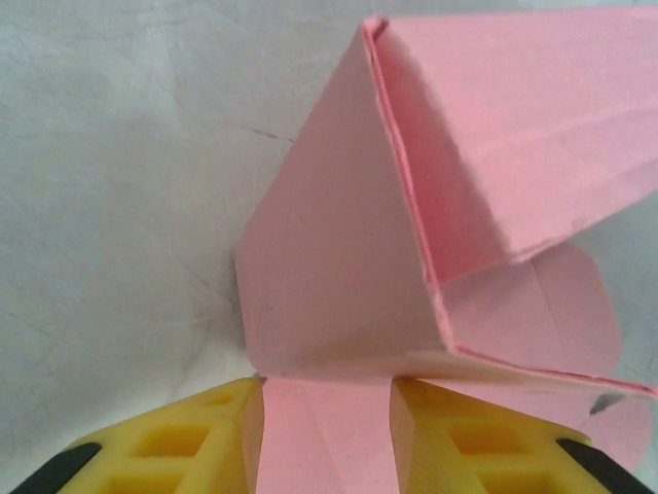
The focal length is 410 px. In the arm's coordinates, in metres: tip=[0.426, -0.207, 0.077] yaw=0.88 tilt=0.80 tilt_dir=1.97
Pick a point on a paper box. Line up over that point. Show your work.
Paper box: at (339, 268)
Going straight down, the gripper lands at: (286, 390)
Offset right in the picture ≈ -0.010 m (as if seen from straight overhead; perspective puts the point's pixel right of the landing spot)
Offset up in the picture ≈ 0.027 m
Picture right, in the arm's axes = (cos(yaw), sin(yaw)) = (cos(0.88), sin(0.88)) = (0.637, 0.771)
Picture up, in the arm's axes = (-sin(yaw), cos(yaw)) = (-0.771, 0.637)
Move = offset right * picture right + offset up * picture up = -0.010 * (0.637, 0.771) + 0.027 * (-0.771, 0.637) = (-0.027, 0.009) m
New position = tip + move = (0.426, -0.207) + (-0.027, 0.009) = (0.399, -0.198) m
Distance to move = sqrt((-0.027)^2 + 0.009^2) = 0.028 m
Lined up already (within 0.02 m)? 0.028 >= 0.02, so no
